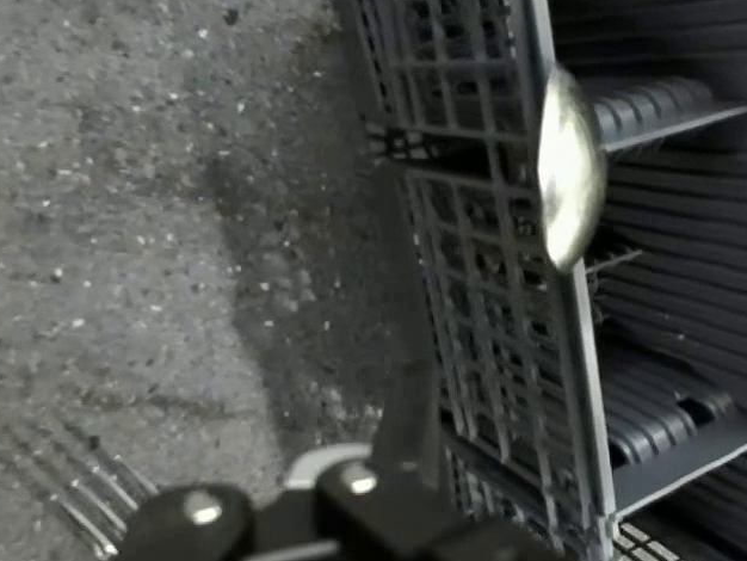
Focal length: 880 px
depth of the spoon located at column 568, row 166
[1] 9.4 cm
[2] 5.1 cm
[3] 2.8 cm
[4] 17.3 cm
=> [4]
